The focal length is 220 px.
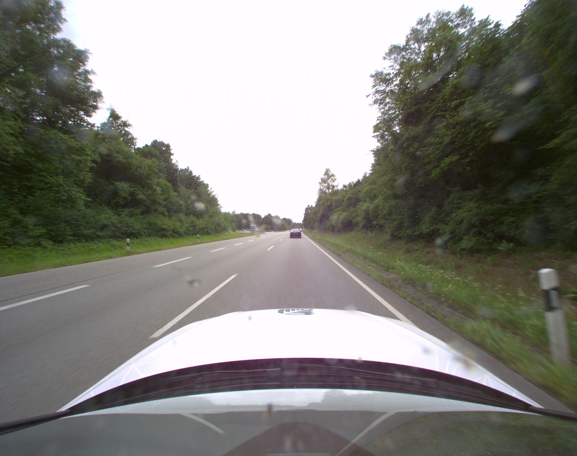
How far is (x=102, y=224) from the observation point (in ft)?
57.1

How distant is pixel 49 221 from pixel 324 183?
6316cm

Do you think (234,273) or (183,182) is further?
(183,182)

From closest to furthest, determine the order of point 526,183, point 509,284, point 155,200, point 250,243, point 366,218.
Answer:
point 509,284, point 526,183, point 366,218, point 250,243, point 155,200

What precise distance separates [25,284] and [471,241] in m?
14.1

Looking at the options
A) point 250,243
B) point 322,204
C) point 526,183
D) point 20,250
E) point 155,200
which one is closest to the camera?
point 526,183

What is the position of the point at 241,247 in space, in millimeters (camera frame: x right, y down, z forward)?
(-4291, 1713, 18011)

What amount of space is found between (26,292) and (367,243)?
17514mm

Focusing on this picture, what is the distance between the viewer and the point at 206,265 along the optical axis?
9130 mm

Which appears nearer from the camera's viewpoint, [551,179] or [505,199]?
[551,179]

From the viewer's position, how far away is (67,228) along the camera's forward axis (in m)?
14.3

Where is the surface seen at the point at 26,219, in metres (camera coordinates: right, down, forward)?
(-15.46, -0.41, 12.54)

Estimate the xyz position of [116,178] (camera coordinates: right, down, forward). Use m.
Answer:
(-18.66, -5.08, 22.83)

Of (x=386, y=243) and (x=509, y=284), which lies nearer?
(x=509, y=284)

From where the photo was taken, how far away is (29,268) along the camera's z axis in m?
8.58

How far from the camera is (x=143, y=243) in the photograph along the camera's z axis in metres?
20.1

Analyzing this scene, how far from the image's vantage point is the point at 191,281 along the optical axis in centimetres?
632

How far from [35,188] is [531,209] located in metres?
26.4

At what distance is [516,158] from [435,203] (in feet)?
12.0

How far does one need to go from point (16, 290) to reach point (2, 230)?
10.4 meters

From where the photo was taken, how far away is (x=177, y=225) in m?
26.4

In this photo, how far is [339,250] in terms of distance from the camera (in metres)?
15.2

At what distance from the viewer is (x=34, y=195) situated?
48.8 feet
